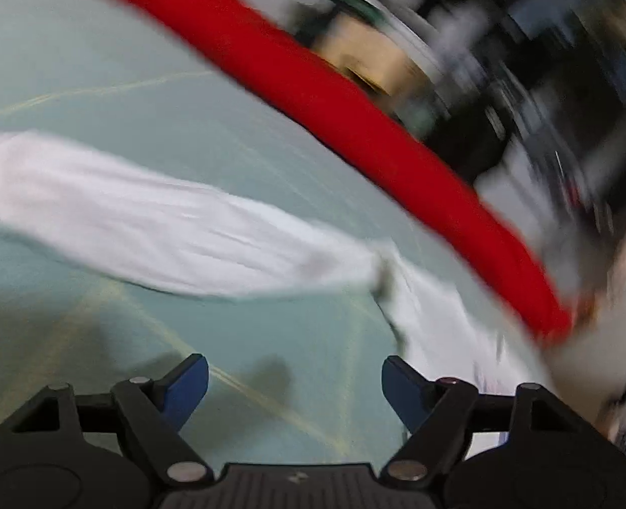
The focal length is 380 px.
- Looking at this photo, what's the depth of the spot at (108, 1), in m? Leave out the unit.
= 0.510
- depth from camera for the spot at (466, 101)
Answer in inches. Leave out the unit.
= 65.7
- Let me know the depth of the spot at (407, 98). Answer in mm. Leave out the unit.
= 1834
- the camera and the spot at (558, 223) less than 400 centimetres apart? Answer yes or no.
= Yes.
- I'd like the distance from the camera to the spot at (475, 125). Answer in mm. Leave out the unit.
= 1512
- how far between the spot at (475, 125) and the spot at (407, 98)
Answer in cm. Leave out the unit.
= 46.6
